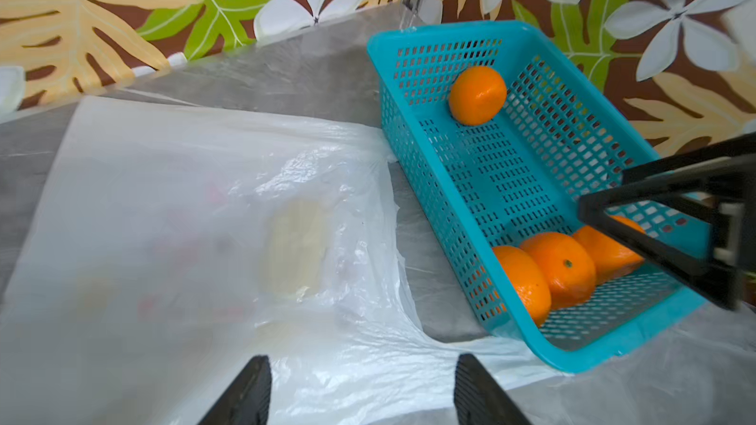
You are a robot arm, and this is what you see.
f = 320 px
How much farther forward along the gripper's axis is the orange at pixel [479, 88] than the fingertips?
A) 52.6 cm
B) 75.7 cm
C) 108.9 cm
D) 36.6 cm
D
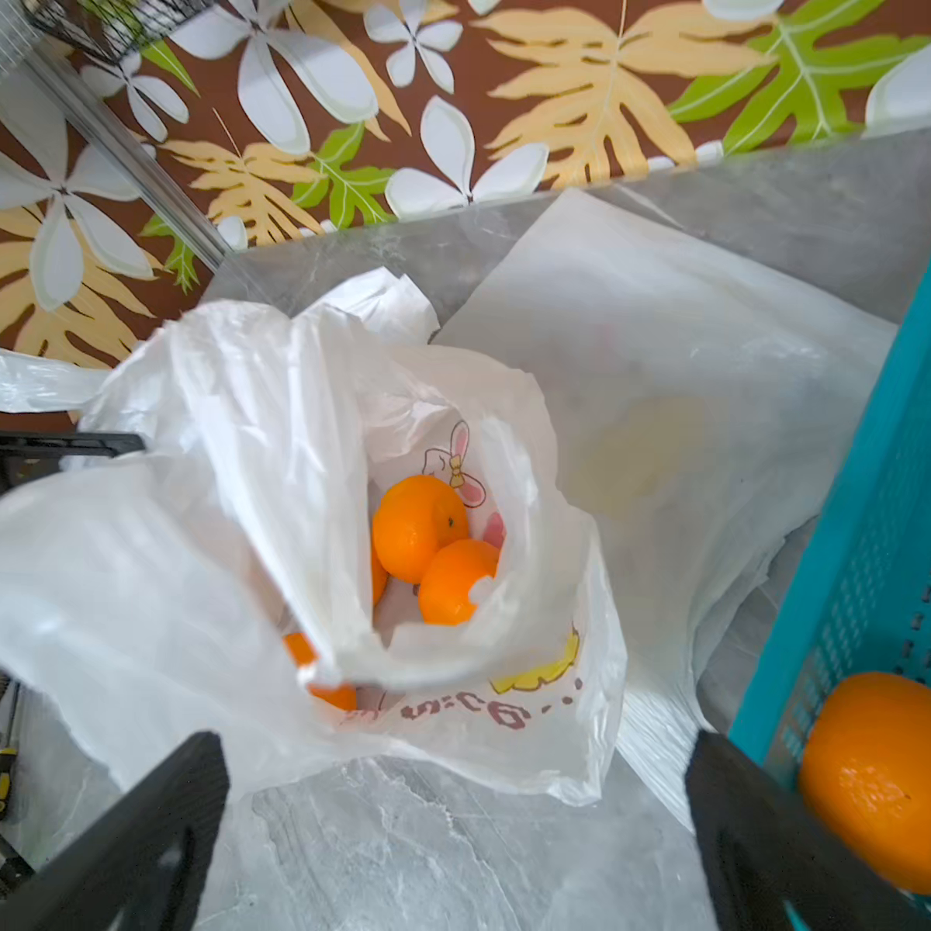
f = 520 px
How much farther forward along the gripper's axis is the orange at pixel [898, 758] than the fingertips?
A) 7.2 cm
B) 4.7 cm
A
